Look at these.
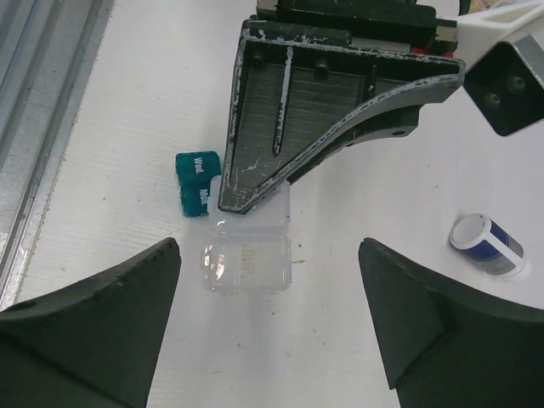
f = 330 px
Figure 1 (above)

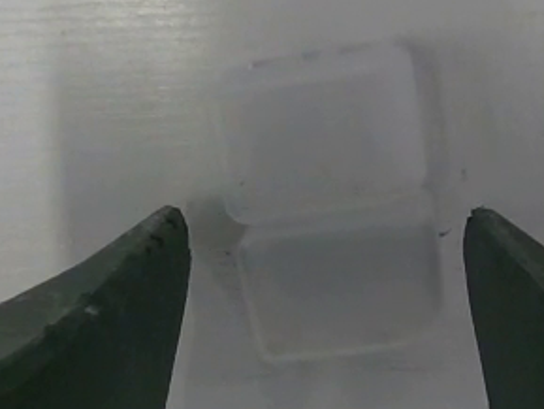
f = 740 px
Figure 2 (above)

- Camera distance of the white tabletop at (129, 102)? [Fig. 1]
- 313 millimetres.
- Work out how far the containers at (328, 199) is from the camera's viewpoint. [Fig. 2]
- 159 millimetres.
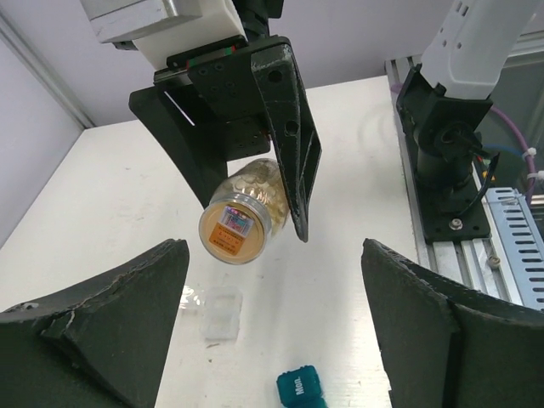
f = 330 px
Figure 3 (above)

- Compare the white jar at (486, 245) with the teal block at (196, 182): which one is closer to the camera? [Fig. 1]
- The teal block.
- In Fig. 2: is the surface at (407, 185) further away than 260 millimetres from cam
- Nope.
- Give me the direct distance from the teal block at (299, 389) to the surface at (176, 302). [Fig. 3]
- 227 millimetres.
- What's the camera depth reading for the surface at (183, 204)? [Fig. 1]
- 290 millimetres.
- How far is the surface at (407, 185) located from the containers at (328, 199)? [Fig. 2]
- 18 millimetres.
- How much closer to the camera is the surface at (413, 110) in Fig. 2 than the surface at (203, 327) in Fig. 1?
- 143 millimetres.
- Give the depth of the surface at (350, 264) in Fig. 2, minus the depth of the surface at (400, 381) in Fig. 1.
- 59 millimetres.
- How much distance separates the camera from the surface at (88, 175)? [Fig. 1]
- 289 millimetres.
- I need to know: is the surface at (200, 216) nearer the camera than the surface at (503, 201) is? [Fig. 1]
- Yep.
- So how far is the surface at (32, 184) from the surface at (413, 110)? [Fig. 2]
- 81 millimetres.
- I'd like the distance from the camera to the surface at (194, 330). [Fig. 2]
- 166 millimetres.
